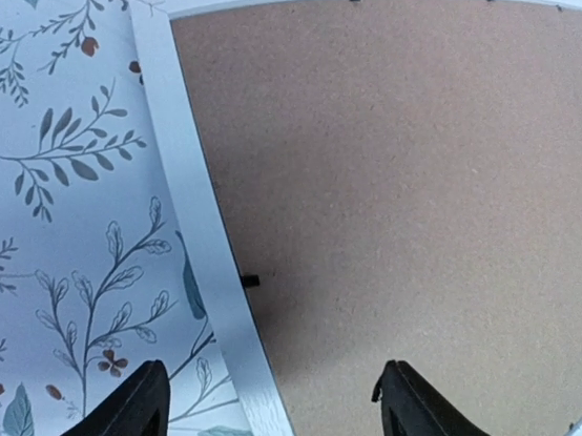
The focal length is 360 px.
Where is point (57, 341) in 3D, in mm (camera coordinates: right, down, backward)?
(-95, 52, -120)

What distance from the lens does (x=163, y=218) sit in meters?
0.13

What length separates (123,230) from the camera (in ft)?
0.42

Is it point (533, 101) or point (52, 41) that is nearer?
point (52, 41)

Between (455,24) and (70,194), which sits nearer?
(70,194)

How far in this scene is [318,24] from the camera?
151mm

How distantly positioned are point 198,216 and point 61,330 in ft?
0.25

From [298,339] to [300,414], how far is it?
0.03m

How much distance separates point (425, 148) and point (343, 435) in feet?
0.44

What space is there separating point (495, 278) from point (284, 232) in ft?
0.37

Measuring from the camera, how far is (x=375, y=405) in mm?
143

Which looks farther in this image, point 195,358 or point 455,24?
point 455,24

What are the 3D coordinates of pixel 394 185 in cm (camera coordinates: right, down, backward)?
(4.5, -1.4, -15.0)

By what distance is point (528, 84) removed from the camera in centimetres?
18.2

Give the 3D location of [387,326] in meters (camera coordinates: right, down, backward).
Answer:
(0.041, 0.046, -0.146)

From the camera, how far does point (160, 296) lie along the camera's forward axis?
0.13m

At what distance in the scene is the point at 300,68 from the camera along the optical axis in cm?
14.6

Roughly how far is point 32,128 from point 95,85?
1.32 inches

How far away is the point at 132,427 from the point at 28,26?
171mm

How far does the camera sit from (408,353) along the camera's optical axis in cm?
14.7

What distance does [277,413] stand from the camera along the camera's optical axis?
5.09 inches
